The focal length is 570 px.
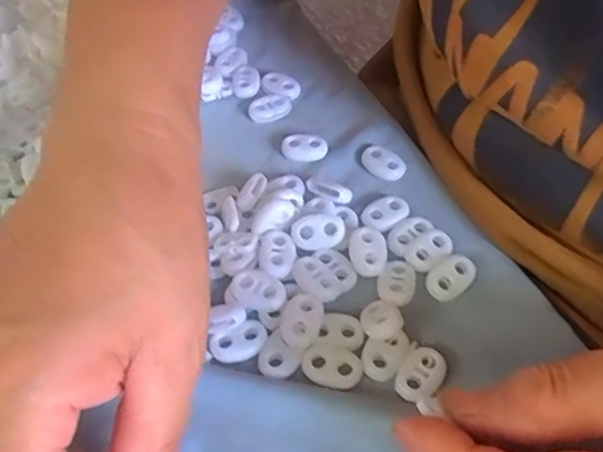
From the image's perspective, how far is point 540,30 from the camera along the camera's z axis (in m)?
0.191

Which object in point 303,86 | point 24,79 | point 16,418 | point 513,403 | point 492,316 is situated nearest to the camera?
point 16,418

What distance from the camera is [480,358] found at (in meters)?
0.218

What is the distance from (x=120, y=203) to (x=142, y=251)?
1.5cm

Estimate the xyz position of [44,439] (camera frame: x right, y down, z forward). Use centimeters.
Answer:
(-6.1, 5.1, 13.7)

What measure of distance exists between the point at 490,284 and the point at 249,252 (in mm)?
101

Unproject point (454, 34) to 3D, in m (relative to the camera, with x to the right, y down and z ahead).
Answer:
(0.058, -0.073, 0.215)

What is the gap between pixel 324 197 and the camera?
255 millimetres

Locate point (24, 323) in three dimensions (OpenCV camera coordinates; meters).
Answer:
(-0.067, 0.023, 0.138)

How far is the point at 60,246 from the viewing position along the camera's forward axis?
14.7 cm

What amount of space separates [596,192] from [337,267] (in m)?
0.102

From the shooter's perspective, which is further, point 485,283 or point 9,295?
point 485,283

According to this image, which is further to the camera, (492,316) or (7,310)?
(492,316)

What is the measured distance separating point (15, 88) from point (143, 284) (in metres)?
0.178

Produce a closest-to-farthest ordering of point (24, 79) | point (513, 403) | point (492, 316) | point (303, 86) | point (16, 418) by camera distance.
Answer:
1. point (16, 418)
2. point (513, 403)
3. point (492, 316)
4. point (24, 79)
5. point (303, 86)

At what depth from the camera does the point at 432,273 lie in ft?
0.773

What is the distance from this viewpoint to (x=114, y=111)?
18.1 centimetres

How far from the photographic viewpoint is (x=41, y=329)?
138 millimetres

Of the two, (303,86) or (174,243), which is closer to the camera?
(174,243)

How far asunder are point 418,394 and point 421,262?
57 mm

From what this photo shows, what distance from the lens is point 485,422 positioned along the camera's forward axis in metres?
0.153

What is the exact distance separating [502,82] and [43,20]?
10.08 inches

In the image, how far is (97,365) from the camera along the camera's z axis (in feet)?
0.477
